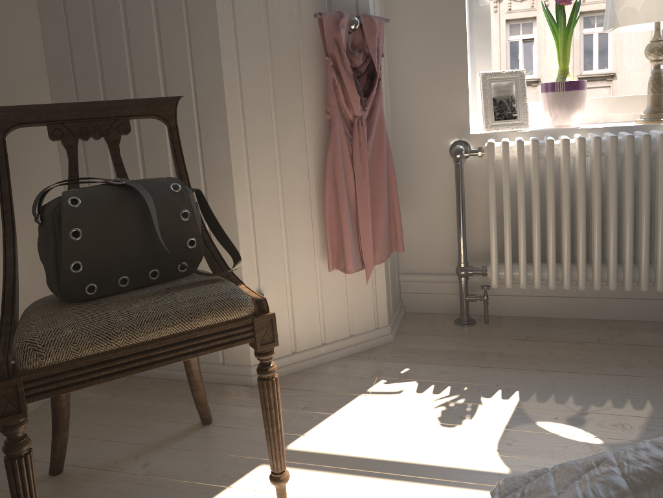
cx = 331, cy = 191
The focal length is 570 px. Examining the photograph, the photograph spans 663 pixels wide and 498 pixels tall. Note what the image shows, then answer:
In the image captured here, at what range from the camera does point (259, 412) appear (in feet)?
5.27

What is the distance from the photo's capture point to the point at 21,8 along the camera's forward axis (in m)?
1.72

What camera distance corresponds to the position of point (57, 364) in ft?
3.35

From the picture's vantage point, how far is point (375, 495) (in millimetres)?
1235

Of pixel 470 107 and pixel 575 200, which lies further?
pixel 470 107

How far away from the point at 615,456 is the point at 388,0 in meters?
1.78

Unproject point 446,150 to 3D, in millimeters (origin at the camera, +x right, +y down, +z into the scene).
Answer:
(431, -152, 2143)

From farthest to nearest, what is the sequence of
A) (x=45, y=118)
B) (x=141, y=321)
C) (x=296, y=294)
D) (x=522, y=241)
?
(x=522, y=241), (x=296, y=294), (x=45, y=118), (x=141, y=321)

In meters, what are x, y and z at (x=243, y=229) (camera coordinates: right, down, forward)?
(-0.26, 0.11, 1.72)

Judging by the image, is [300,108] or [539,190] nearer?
[300,108]

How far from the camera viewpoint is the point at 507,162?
6.34 ft

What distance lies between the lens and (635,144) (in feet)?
6.07

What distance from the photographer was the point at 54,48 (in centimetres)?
178

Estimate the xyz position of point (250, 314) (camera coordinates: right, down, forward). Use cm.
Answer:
(-17, 26, 120)

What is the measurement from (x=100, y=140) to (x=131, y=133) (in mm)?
117

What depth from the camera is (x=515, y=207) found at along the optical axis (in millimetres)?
2107

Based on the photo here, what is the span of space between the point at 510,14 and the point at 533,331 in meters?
1.21

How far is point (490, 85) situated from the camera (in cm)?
211

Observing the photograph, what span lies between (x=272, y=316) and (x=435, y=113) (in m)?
1.20

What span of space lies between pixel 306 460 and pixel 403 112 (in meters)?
1.28

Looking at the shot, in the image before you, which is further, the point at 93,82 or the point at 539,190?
the point at 539,190

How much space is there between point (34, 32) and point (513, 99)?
164 centimetres

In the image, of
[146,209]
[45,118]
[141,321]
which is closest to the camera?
[141,321]
